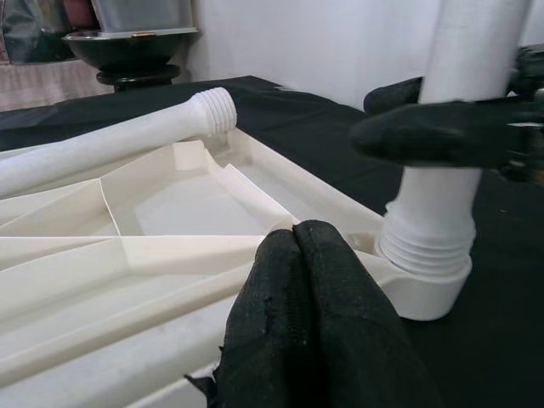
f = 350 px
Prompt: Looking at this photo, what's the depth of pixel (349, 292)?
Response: Somewhere near 6.3 cm.

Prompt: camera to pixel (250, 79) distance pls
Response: That's 78.2 cm.

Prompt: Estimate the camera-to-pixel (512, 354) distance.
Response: 18.9 cm, roughly.

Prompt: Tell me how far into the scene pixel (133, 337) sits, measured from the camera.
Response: Estimated at 16.0 cm.

